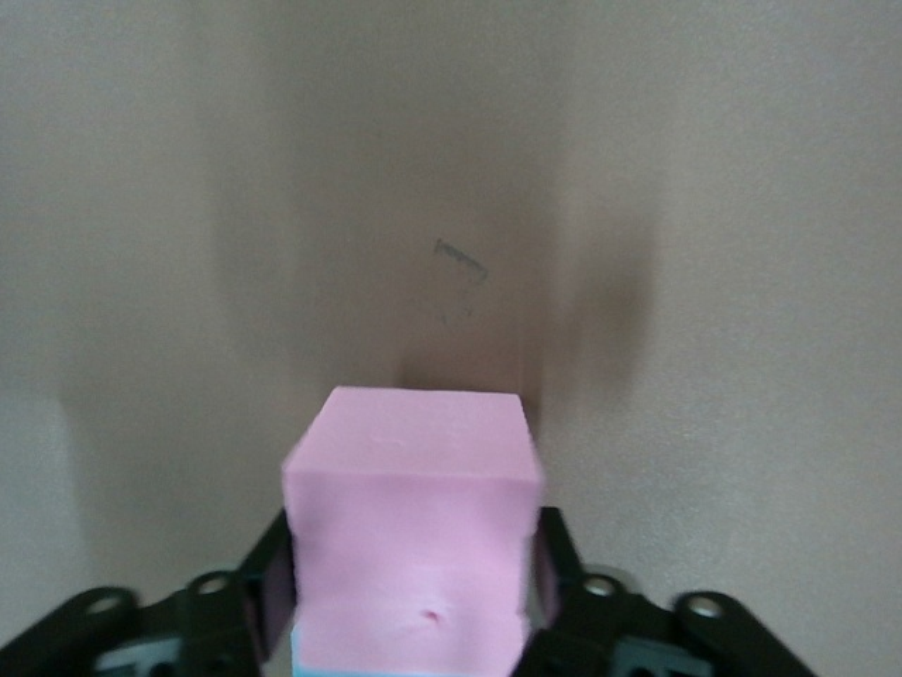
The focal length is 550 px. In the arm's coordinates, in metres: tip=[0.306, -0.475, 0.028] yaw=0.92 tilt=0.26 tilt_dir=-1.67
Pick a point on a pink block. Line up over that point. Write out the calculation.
Pink block: at (413, 536)
Where the gripper would land: (421, 551)
Error right in the image ≈ 0.007 m
Error up in the image ≈ 0.023 m
Image right, in the arm's axes = (cos(yaw), sin(yaw)) = (cos(0.92), sin(0.92)) = (0.606, 0.796)
Image up, in the arm's axes = (-sin(yaw), cos(yaw)) = (-0.796, 0.606)
Move = error right · image right + error up · image up = 0.007 · (0.606, 0.796) + 0.023 · (-0.796, 0.606) = (-0.014, 0.020) m
New position = tip + move = (0.306, -0.475) + (-0.014, 0.020) = (0.292, -0.455) m
Distance to move = √((-0.014)² + 0.020²) = 0.024 m
Lined up already (within 0.02 m)? 0.024 ≥ 0.02, so no
